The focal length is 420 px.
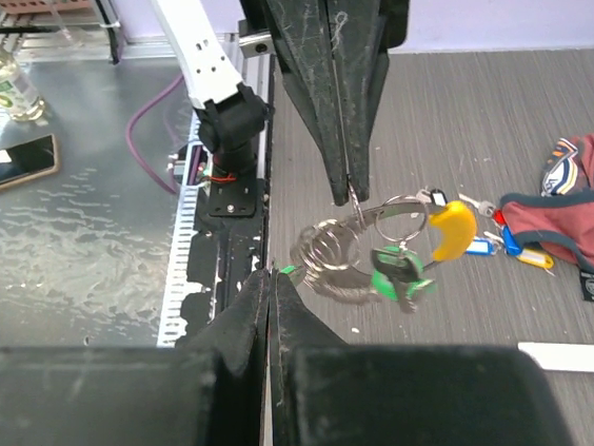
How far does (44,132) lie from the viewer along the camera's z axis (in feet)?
2.27

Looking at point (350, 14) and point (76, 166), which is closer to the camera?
point (350, 14)

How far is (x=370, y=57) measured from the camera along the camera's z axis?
0.482ft

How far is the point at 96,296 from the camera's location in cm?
54.8

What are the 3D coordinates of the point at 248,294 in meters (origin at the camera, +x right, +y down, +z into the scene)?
(-0.014, 0.020, 0.117)

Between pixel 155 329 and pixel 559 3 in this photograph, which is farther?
pixel 559 3

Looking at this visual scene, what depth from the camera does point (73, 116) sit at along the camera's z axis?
0.71 m

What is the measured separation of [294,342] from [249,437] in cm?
2.4

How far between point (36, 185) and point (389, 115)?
23.09 inches

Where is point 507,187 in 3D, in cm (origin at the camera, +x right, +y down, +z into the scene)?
(31.1, -5.3, 62.7)

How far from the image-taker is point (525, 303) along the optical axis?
540 millimetres

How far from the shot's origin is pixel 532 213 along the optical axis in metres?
0.57

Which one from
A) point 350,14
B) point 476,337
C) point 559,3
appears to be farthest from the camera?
point 559,3

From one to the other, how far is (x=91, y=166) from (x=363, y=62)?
2.050ft

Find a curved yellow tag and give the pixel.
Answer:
(453, 228)

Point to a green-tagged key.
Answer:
(403,274)

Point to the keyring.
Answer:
[342,248]

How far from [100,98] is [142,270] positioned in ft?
1.19

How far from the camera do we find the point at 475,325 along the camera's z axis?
1.729 ft

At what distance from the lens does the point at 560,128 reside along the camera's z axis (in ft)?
2.23
